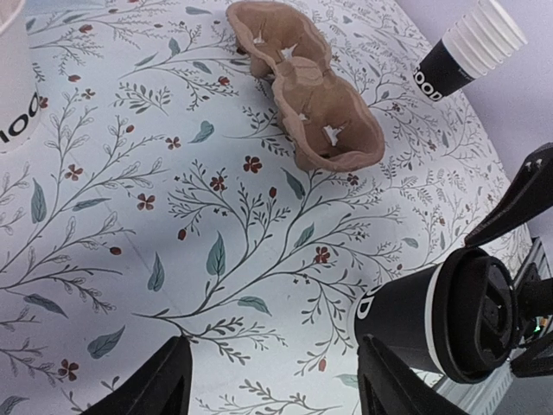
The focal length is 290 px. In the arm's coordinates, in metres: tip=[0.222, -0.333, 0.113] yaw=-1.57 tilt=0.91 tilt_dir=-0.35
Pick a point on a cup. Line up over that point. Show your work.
Cup: pixel (486, 35)
Where the gripper would land: (211, 334)
Offset right in the image ≈ 0.277 m
Offset up in the image ≈ 0.317 m
Image right, in the arm's axes = (cos(yaw), sin(yaw)) = (cos(-1.57), sin(-1.57)) = (0.001, -1.000)
Image up, in the arm's axes = (-sin(yaw), cos(yaw)) = (1.000, 0.001)
Move = offset right × image right + offset up × image up = 0.277 × (0.001, -1.000) + 0.317 × (1.000, 0.001) = (0.317, -0.277) m
New position = tip + move = (0.222, -0.333) + (0.317, -0.277) = (0.539, -0.610) m
Distance to move = √(0.317² + (-0.277)²) = 0.421 m
Lined up already (within 0.02 m)? 0.421 ≥ 0.02, so no
